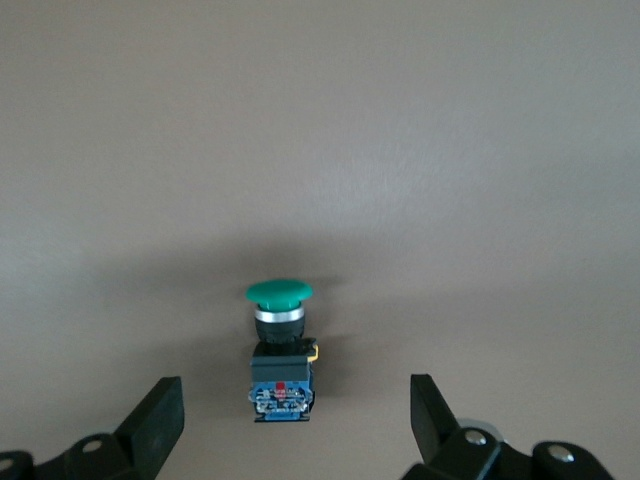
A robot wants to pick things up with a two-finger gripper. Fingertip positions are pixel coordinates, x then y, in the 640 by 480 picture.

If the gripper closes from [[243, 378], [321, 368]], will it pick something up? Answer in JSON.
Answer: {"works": true}

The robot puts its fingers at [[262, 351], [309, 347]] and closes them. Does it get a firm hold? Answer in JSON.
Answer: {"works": false, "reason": "too_narrow"}

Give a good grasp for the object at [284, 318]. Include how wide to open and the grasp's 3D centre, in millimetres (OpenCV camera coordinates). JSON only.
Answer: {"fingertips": [[236, 348], [335, 344]], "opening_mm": 61, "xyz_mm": [-22, 65, 239]}

